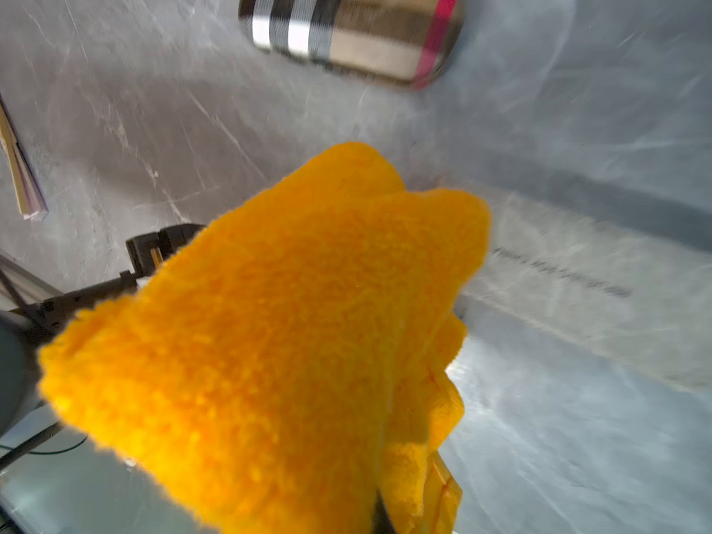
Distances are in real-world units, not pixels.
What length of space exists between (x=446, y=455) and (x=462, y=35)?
0.972ft

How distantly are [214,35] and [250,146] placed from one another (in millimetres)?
101

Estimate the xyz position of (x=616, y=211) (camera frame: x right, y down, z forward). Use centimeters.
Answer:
(15.6, -3.2, 19.9)

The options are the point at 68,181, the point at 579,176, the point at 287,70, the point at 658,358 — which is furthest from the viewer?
the point at 68,181

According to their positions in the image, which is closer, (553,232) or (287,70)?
(553,232)

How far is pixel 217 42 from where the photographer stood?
0.856ft

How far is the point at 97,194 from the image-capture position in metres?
0.349

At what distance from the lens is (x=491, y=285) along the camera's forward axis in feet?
0.641

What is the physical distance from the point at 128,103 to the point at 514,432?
0.475 m

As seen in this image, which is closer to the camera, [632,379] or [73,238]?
[632,379]

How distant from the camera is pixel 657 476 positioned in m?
0.218

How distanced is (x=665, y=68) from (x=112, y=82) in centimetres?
47.5

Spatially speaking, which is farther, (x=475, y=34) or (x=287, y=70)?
(x=287, y=70)

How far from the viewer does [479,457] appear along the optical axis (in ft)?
0.827

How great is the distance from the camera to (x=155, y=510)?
41.7 centimetres

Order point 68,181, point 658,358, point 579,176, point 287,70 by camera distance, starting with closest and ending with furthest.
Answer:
point 658,358 → point 579,176 → point 287,70 → point 68,181

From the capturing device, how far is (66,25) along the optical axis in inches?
12.55

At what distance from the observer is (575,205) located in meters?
0.204

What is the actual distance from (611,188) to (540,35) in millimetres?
97

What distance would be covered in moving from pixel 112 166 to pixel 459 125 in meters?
0.386

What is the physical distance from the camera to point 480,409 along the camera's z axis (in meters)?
0.245

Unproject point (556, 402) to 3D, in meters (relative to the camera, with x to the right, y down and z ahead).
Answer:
(0.139, 0.089, 0.228)

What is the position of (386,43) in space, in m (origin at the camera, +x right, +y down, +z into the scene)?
(0.018, -0.131, 0.188)
